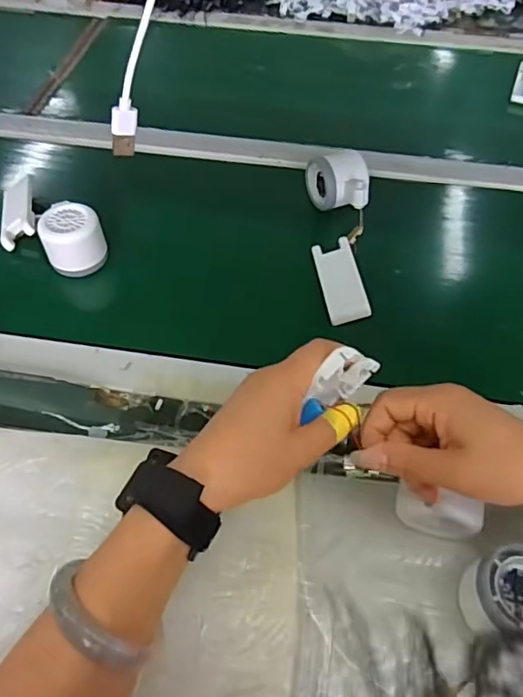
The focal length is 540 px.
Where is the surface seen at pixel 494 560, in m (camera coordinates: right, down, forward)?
(0.149, 0.135, 0.345)

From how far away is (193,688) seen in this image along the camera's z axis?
345 mm

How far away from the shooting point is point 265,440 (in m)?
0.31

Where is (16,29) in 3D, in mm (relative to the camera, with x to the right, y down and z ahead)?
(-450, -587, 989)

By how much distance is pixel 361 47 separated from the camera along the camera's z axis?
82.2 cm

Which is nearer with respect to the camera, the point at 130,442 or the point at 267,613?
the point at 267,613

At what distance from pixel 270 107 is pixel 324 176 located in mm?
362

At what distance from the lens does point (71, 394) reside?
0.46 metres

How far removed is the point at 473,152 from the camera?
808 millimetres

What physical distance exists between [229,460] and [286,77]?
0.75 meters

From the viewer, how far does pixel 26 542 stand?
395 mm

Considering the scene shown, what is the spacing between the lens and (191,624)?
0.36m

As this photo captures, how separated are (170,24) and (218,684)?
903mm

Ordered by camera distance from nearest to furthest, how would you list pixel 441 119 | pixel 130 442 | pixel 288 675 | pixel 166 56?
pixel 288 675 < pixel 130 442 < pixel 441 119 < pixel 166 56

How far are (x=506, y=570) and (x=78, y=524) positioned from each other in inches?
11.52

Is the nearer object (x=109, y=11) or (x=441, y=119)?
(x=441, y=119)

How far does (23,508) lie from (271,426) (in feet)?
0.72

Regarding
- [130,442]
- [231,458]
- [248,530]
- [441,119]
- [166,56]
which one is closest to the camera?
[231,458]

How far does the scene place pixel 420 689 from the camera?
0.34m

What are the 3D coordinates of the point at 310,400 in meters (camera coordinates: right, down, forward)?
(0.032, 0.034, 0.349)

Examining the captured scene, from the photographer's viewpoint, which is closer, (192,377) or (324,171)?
(192,377)

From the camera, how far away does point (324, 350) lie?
33.5cm

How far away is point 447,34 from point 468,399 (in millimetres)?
767
